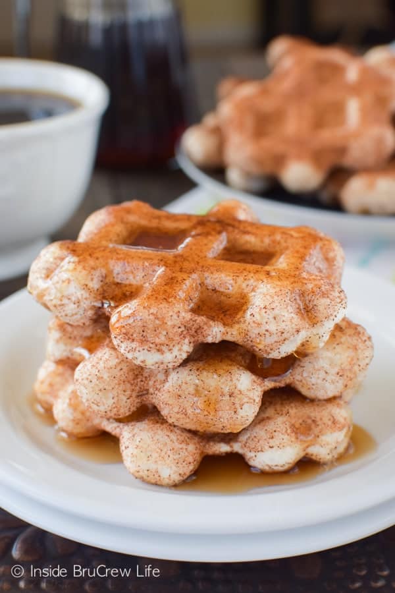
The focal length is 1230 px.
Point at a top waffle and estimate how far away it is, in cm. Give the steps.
Location: (194, 281)
Endpoints: (31, 273), (342, 291)
Apparent span = sqrt((342 - 31)**2 + (291 - 273)**2) = 312 px
Real span ~ 9.5 cm
Depth = focal length * real span / apparent span = 1230 * 9.5 / 312 = 37.5 cm
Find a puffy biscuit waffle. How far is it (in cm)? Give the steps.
Location: (182, 445)
Endpoints: (37, 395), (345, 406)
Apparent span = sqrt((345 - 37)**2 + (406 - 395)**2) = 308 px
Real span ~ 9.3 cm
Depth = focal length * real span / apparent span = 1230 * 9.3 / 308 = 37.1 cm
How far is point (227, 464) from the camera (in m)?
0.378
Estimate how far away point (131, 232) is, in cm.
41.4
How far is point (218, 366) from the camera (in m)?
0.363
